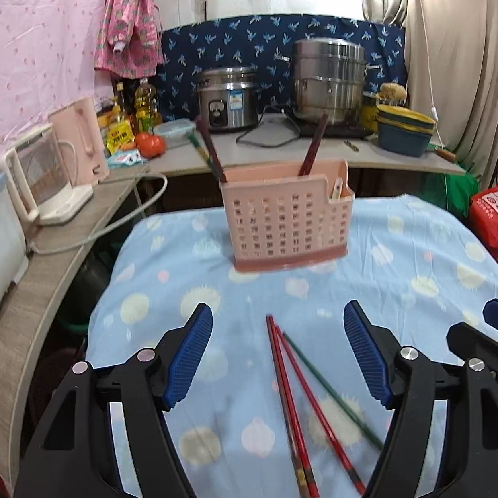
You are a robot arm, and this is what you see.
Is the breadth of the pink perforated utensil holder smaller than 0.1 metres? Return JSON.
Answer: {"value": false}
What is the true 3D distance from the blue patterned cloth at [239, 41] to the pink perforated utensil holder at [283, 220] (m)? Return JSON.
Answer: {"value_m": 1.016}
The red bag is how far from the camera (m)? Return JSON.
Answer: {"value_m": 0.733}
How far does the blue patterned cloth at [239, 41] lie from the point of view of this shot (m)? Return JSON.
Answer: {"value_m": 0.837}
